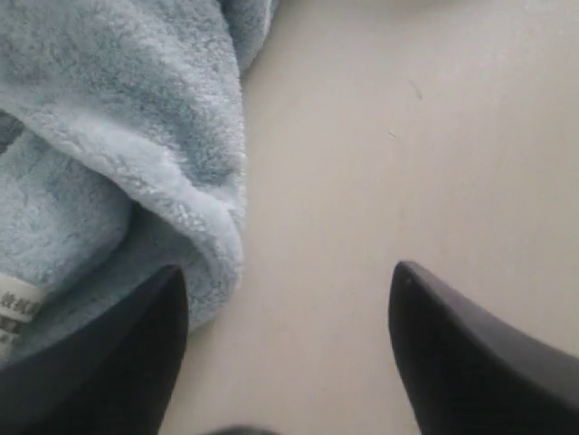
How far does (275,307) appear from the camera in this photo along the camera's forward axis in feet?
0.527

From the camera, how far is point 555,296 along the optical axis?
0.155 m

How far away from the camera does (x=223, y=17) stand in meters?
0.180

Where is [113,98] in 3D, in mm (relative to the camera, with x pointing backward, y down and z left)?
(-157, -35, 61)

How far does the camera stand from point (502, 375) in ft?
0.217

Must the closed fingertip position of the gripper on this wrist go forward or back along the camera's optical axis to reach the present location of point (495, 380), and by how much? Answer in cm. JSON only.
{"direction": "back", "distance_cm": 5.2}

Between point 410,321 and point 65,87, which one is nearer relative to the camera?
point 410,321

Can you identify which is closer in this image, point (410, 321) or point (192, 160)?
point (410, 321)

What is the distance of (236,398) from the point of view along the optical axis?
0.148m

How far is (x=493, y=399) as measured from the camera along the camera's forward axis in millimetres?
68

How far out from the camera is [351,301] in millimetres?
159

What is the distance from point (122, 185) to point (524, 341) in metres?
0.116

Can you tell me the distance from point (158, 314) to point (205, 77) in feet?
0.324

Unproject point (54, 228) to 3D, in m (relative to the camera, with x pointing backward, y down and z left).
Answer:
(-0.140, 0.010, 0.072)

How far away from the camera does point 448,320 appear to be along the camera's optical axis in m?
0.087

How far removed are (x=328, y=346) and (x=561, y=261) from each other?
88mm

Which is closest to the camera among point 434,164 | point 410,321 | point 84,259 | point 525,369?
point 525,369

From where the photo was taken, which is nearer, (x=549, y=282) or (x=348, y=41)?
(x=549, y=282)

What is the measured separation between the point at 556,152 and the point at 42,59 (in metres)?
0.195

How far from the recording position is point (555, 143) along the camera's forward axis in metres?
0.182

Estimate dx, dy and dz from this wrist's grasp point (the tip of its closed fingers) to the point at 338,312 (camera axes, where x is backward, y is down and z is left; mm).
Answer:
(-38, 9, -16)

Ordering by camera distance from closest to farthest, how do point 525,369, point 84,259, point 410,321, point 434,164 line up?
point 525,369, point 410,321, point 84,259, point 434,164

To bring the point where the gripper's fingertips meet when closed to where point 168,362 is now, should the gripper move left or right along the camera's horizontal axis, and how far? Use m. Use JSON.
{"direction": "left", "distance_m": 0.029}

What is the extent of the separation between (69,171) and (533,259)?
0.163 m

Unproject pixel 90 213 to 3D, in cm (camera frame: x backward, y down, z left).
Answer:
(-14.6, 0.5, 6.4)

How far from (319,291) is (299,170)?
2.04 inches

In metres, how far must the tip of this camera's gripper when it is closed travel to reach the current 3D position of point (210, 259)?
0.040
